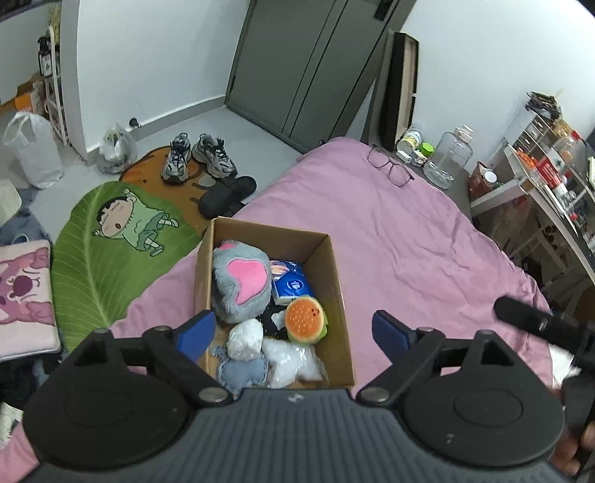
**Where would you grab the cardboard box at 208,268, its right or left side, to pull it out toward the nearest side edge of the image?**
Left.

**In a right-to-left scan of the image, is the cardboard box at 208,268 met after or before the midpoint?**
After.

